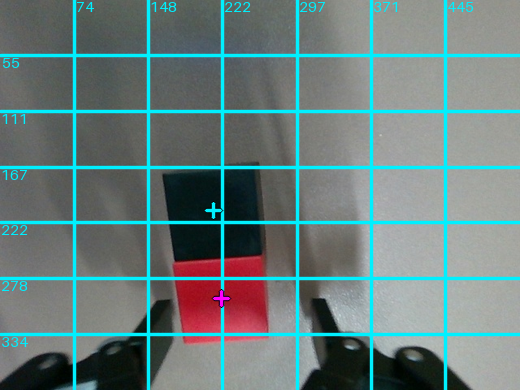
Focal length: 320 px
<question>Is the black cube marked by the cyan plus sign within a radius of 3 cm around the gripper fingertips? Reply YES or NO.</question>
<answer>NO</answer>
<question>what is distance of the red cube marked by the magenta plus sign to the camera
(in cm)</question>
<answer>12 cm</answer>
